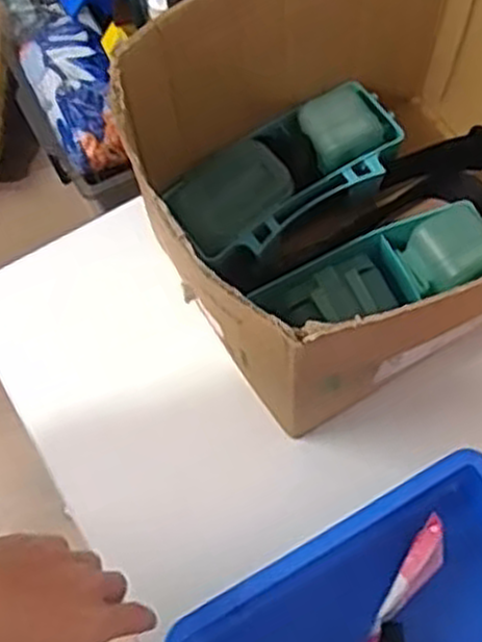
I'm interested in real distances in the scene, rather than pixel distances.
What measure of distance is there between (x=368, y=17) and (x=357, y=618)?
0.505 meters

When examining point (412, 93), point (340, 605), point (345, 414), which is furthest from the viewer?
point (412, 93)

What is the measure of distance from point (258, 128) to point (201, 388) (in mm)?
250

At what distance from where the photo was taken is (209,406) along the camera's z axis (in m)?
0.763

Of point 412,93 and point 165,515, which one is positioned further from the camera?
point 412,93

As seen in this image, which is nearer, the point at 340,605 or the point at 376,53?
the point at 340,605

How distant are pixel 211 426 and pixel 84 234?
9.19 inches

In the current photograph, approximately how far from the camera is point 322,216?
80.1 cm

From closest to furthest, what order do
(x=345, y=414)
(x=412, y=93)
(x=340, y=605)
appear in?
(x=340, y=605) < (x=345, y=414) < (x=412, y=93)

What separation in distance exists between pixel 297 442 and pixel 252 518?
7.6 centimetres

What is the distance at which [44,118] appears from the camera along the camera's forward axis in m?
1.344

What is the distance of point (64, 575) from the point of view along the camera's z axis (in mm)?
466

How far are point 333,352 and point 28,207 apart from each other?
1256 millimetres

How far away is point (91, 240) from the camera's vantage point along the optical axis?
82.7 centimetres

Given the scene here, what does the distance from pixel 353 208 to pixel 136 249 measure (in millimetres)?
219

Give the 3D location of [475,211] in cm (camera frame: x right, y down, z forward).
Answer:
(21.4, -10.0, 73.2)

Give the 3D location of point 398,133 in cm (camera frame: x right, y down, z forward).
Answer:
(15.0, -17.9, 76.6)

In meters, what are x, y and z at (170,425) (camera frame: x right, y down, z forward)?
(-0.063, 0.093, 0.763)

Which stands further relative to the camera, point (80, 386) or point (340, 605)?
point (80, 386)

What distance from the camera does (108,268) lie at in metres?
0.824

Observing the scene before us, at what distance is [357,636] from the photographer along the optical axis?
2.213 ft

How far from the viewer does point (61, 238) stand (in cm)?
83.0

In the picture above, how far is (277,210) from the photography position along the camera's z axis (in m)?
0.733
